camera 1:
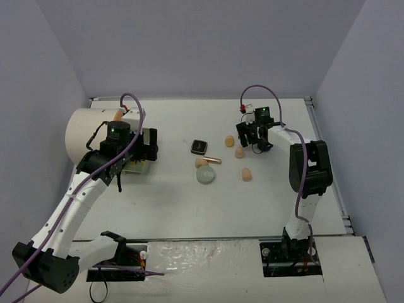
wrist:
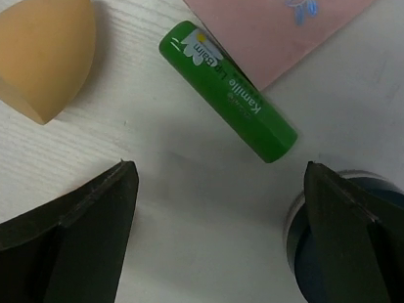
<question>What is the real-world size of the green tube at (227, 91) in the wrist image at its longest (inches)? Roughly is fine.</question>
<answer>3 in</answer>
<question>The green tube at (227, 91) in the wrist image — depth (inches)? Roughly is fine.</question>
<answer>6 in</answer>
